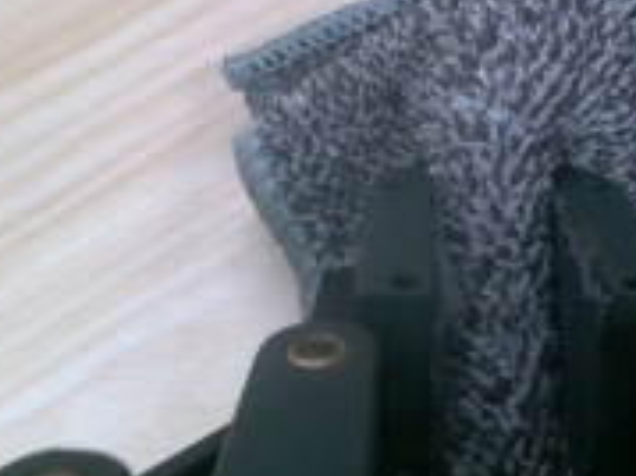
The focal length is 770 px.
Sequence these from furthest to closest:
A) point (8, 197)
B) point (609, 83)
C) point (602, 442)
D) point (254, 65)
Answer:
point (8, 197), point (254, 65), point (609, 83), point (602, 442)

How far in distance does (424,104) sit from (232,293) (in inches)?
2.12

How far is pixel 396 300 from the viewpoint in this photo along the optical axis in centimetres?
7.6

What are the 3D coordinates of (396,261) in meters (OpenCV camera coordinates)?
(0.008, 0.002, 0.081)

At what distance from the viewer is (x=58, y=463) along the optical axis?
6.7 cm

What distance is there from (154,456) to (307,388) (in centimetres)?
7.1

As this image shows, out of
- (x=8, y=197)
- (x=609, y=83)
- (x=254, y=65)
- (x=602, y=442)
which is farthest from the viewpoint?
(x=8, y=197)

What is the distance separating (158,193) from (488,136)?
70mm

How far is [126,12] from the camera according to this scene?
0.500 ft

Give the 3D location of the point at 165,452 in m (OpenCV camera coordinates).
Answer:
(-0.024, 0.034, 0.131)

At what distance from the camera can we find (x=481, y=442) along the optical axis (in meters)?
0.084

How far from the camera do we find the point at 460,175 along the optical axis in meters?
0.093

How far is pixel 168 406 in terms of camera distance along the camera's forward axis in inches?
5.24

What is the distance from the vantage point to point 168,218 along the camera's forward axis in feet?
0.464

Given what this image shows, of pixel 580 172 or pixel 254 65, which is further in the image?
pixel 254 65

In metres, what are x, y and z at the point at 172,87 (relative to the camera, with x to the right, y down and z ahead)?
(-0.027, -0.029, 0.148)

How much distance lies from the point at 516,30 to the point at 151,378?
8.2cm

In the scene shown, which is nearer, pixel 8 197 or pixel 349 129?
pixel 349 129

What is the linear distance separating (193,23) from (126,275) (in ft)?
0.165

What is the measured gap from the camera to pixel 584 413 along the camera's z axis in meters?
0.077

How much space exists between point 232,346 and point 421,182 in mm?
54

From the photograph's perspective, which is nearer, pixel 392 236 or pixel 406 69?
pixel 392 236

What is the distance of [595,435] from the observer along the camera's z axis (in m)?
0.075
